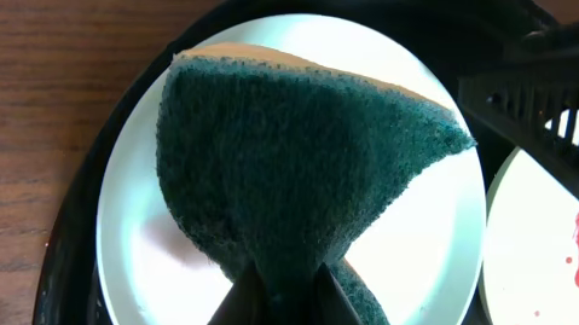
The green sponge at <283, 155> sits 7.9 cm from the camera.
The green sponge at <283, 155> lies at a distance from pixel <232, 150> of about 1.1 cm.
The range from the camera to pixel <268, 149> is 7.9 cm.
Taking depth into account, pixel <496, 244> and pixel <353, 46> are 13.5 cm apart.
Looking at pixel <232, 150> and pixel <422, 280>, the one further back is pixel <422, 280>.
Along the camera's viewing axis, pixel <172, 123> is 8.4 cm out.
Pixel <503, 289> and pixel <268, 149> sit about 20.9 cm from each other.
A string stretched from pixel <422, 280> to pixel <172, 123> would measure 17.7 cm.
